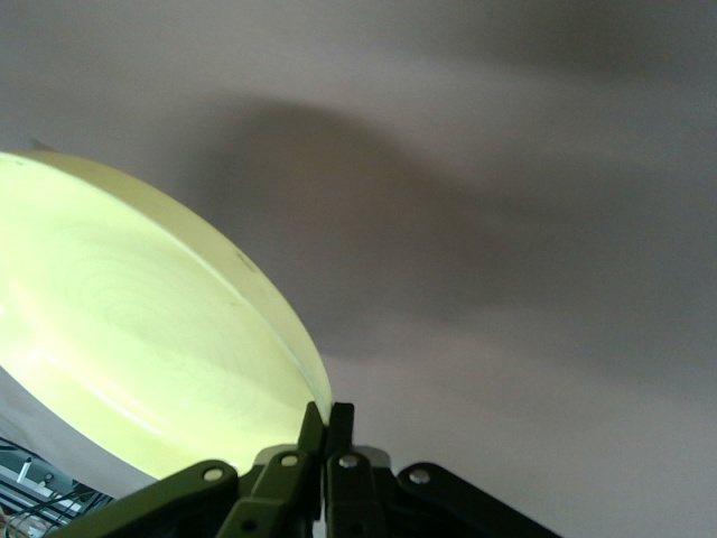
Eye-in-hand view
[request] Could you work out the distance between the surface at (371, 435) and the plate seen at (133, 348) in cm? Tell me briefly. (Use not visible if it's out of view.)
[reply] About 24.5 centimeters, straight-line.
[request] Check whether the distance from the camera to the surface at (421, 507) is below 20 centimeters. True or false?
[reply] True.
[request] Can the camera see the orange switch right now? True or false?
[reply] False.
